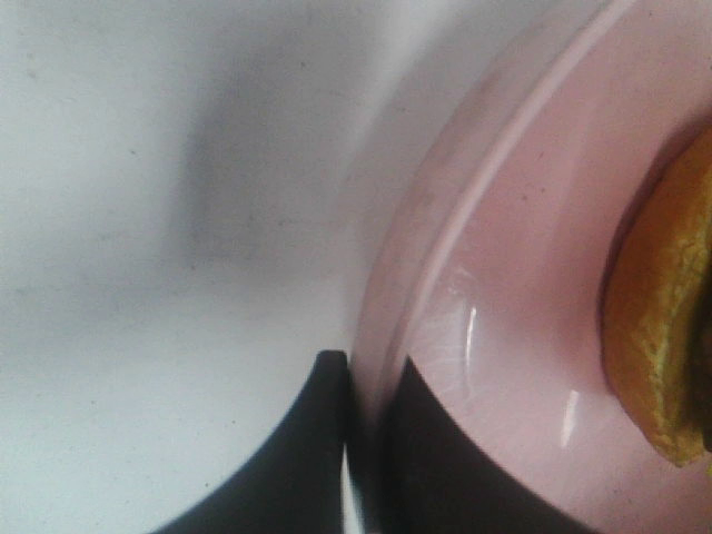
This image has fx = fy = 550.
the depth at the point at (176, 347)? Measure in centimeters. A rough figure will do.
15

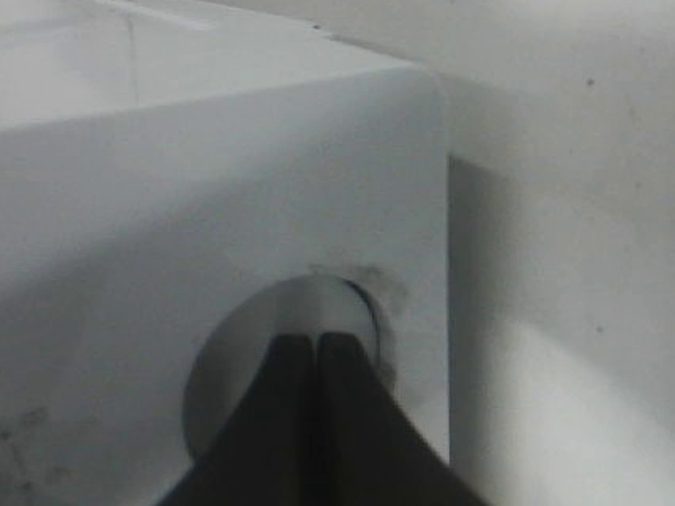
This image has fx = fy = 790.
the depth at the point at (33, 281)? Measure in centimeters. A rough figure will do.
9

